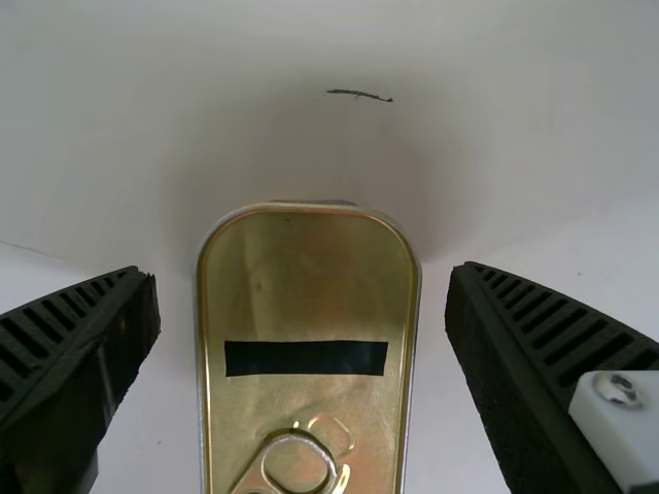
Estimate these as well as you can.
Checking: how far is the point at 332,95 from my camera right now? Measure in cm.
Maybe 13.7 centimeters.
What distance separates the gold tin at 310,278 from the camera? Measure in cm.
Close to 10.3 centimeters.
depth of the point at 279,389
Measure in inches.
It's about 4.2 inches away.
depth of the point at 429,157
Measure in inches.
The point at 429,157 sits about 5.7 inches away.
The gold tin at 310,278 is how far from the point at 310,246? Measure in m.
About 0.008 meters apart.
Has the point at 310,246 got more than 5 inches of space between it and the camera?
no
